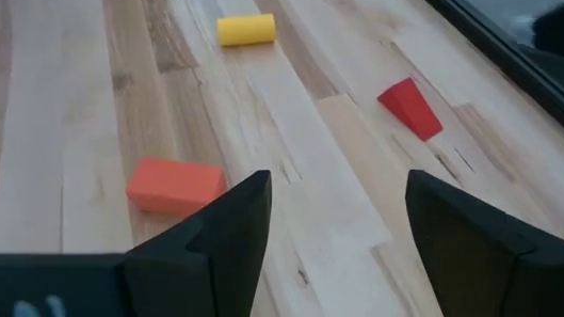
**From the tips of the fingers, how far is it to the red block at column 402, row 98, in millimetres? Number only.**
236

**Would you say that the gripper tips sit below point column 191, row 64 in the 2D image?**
yes

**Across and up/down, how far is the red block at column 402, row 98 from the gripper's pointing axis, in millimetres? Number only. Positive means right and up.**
(78, -34)

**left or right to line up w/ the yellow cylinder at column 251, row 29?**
left

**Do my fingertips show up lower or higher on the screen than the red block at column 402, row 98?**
lower

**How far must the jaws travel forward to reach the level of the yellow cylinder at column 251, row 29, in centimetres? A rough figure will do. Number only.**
29

